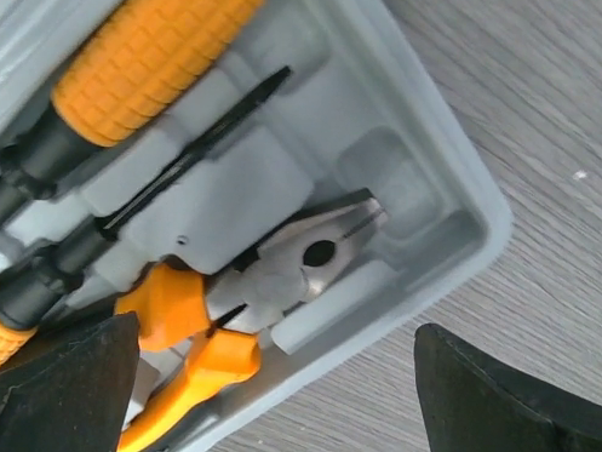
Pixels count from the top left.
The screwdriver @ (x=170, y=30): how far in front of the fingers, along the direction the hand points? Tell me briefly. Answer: About 30mm along the axis.
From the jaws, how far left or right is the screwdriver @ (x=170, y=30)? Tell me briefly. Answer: Close to 22mm left.
